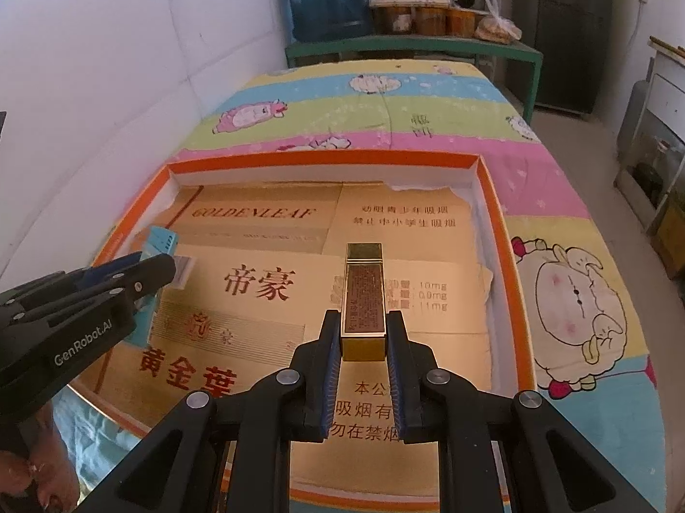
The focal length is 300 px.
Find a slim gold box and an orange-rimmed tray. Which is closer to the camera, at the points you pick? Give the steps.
Slim gold box: at (364, 298), depth ≈ 12.3 cm
Orange-rimmed tray: at (497, 220), depth ≈ 17.3 cm
Comparison: 12.3 < 17.3
Closer to the camera: slim gold box
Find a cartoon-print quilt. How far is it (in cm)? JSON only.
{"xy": [565, 298], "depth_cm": 16.4}
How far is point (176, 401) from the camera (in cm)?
13.1
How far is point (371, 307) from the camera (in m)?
0.119
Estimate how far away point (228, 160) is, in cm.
24.7
